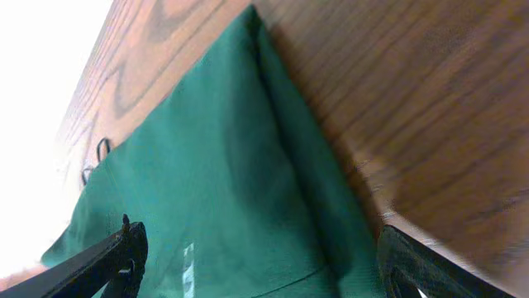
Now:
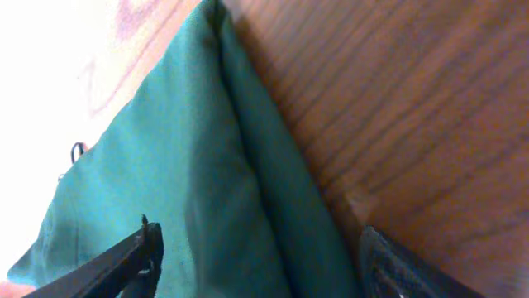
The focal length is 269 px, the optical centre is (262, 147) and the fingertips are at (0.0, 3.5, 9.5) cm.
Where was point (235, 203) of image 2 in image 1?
[275, 185]
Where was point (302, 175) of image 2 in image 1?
[332, 163]
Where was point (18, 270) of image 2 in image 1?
[54, 255]
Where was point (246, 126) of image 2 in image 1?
[283, 122]
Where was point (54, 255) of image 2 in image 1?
[88, 241]
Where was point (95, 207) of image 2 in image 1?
[126, 198]
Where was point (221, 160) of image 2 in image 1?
[262, 149]
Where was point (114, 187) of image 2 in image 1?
[146, 179]
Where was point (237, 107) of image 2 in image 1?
[272, 104]
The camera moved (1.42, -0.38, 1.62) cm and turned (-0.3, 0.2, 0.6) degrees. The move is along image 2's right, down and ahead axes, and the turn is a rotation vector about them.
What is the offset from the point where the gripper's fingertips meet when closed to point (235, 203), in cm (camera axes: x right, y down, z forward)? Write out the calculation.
In image 1: (275, 185)
Lens distortion: small
With the camera's turn undone = (275, 185) rotated by (0.3, -0.2, -0.6) degrees = (274, 183)
Parallax in x = 274 − 235 = 39 px
Pixels from centre = 274 − 262 = 12 px
Depth = (focal length × move right − pixels from centre × move ahead) / parallax = (269 × 1.42 − 12 × 1.62) / 39 = (381.98 − 19.44) / 39 = 362.54 / 39 = 9.3 cm
Right of the camera = (x − centre x) × depth / focal length = (235 − 262) × 9.3 / 269 = -0.9 cm
Down from the camera = (y − centre y) × depth / focal length = (203 − 147) × 9.3 / 269 = 1.9 cm
From the fingertips = (right, down, depth) − fingertips = (-0.9, 1.9, 9.3) − (0.0, 3.5, 9.5) = (-0.9, -1.6, -0.2) cm
Between the fingers? maybe
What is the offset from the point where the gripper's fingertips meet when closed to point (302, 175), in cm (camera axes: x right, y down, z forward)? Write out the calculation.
In image 1: (332, 163)
Lens distortion: small
With the camera's turn undone = (332, 163) rotated by (0.3, -0.2, -0.6) degrees = (331, 161)
Parallax in x = 331 − 302 = 29 px
Pixels from centre = 331 − 262 = 69 px
Depth = (focal length × move right − pixels from centre × move ahead) / parallax = (269 × 1.42 − 69 × 1.62) / 29 = (381.98 − 111.78) / 29 = 270.2 / 29 = 9.3 cm
Right of the camera = (x − centre x) × depth / focal length = (302 − 262) × 9.3 / 269 = 1.4 cm
Down from the camera = (y − centre y) × depth / focal length = (175 − 147) × 9.3 / 269 = 1.0 cm
From the fingertips = (right, down, depth) − fingertips = (1.4, 1.0, 9.3) − (0.0, 3.5, 9.5) = (1.4, -2.5, -0.2) cm
Between the fingers? no
